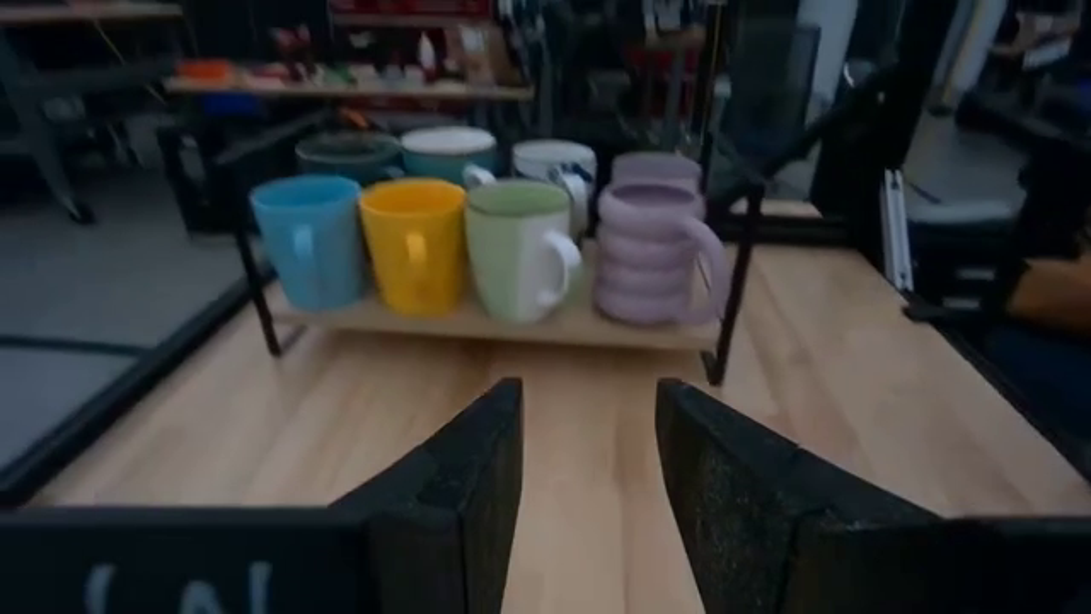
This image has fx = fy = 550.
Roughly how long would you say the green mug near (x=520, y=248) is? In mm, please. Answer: 122 mm.
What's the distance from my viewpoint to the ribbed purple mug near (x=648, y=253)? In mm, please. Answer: About 433 mm from the camera.
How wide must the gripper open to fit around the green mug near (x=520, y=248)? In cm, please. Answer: I'd estimate 8.4 cm.
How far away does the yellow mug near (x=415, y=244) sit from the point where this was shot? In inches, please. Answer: Somewhere near 17.1 in.
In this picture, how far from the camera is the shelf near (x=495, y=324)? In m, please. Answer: The shelf near (x=495, y=324) sits about 0.475 m away.
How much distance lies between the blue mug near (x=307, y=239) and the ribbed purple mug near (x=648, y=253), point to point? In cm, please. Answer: The distance is about 26.7 cm.
